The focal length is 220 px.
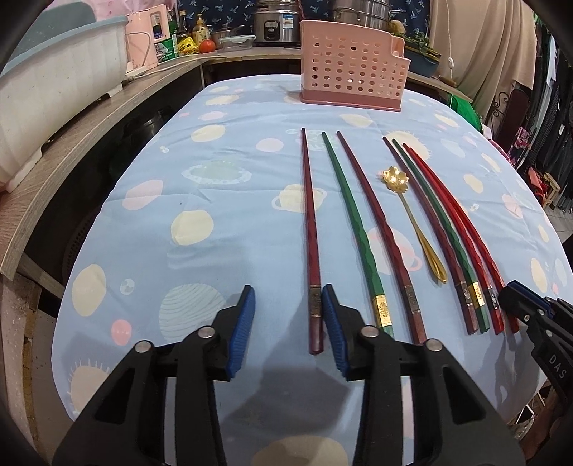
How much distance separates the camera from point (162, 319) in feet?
0.376

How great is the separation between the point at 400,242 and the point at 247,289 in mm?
115

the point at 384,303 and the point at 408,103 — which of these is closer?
the point at 384,303

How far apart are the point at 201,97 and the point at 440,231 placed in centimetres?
45.6

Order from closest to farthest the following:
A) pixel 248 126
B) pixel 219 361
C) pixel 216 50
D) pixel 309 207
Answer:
1. pixel 219 361
2. pixel 309 207
3. pixel 248 126
4. pixel 216 50

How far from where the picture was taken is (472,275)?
12.5cm

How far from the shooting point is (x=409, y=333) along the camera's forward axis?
110 mm

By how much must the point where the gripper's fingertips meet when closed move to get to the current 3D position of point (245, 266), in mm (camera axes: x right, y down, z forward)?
(-27, -13, 9)

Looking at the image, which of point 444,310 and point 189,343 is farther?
point 444,310

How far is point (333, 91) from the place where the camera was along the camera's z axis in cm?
29.8

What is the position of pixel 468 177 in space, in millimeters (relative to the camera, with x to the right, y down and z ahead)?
(236, -71, 208)

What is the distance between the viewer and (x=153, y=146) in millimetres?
241

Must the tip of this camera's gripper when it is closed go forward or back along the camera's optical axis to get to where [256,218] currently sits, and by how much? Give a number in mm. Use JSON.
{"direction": "forward", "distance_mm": 33}

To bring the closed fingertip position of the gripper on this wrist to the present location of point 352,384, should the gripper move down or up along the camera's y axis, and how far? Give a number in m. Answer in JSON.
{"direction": "down", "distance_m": 0.048}

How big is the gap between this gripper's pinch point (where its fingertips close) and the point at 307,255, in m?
0.028

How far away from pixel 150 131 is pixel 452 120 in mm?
750

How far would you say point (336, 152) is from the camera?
0.219 metres

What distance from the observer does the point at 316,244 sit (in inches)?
5.89

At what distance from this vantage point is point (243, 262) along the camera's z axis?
14.1 centimetres

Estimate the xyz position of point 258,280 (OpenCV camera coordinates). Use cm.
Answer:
(-1.8, 3.0, 13.4)

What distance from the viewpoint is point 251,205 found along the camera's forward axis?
17.2cm

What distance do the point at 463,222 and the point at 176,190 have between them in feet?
0.908

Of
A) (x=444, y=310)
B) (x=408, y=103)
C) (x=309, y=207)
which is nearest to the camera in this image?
(x=444, y=310)

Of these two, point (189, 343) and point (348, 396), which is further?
point (348, 396)

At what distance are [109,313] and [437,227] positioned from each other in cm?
26.8

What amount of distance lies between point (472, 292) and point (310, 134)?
234mm

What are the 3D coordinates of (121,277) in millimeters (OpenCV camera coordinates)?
(-126, 34, 130)
